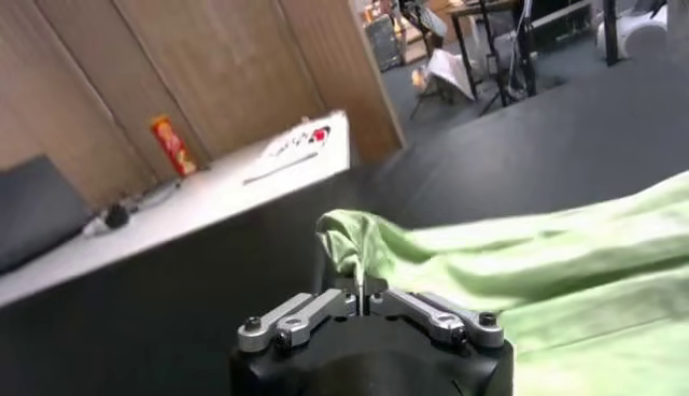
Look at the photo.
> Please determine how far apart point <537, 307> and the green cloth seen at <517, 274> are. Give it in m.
0.026 m
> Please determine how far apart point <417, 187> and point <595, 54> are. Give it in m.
3.196 m
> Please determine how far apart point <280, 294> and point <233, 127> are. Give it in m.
1.098 m
